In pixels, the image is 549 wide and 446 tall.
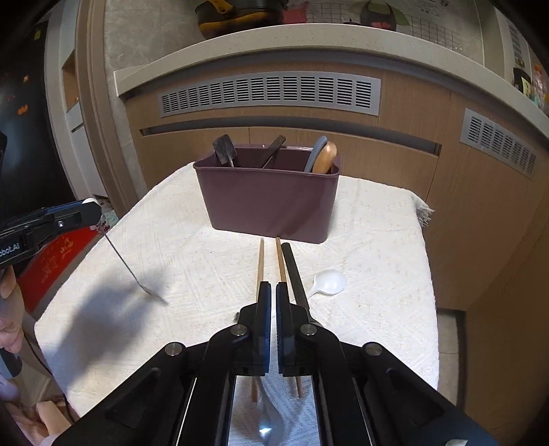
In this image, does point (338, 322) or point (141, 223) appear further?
point (141, 223)

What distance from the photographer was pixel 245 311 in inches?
3.69

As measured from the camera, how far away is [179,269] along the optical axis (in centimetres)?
26.1

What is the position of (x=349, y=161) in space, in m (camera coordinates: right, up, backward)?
(0.167, 0.155, -0.422)

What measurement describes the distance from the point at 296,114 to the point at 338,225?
26.1cm

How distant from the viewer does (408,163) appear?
14.45 inches

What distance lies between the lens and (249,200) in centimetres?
26.6

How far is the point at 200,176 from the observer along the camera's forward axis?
0.261 m

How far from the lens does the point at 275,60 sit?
1.088 feet

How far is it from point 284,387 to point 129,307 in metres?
0.206

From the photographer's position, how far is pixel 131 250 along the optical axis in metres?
0.291

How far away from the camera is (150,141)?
1.934 ft

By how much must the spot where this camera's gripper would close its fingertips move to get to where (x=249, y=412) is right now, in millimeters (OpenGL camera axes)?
(-21, -117, -2)

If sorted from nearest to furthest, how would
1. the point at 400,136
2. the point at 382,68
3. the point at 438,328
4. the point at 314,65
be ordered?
1. the point at 382,68
2. the point at 314,65
3. the point at 400,136
4. the point at 438,328

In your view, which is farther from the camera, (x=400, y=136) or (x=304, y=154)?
(x=400, y=136)

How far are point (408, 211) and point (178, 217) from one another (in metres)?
0.417

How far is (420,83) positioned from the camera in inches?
9.93

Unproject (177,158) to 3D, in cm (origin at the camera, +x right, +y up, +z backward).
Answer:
(-30.4, 23.8, -59.6)

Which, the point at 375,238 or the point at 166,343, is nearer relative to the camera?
the point at 166,343

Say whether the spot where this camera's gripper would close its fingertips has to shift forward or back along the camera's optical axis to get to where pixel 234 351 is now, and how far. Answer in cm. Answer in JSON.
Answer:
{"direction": "back", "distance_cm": 6.1}

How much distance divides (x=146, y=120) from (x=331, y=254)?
693mm

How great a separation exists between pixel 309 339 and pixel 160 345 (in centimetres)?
19.0

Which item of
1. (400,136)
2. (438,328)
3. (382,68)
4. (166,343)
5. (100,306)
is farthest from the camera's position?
(438,328)

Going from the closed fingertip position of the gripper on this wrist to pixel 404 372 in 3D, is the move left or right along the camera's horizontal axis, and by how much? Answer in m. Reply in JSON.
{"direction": "right", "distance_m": 0.041}

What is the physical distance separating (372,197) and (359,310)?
0.801ft

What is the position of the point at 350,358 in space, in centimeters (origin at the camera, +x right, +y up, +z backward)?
(2.8, -4.6, -6.4)

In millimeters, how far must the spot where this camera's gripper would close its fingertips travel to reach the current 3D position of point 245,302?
107
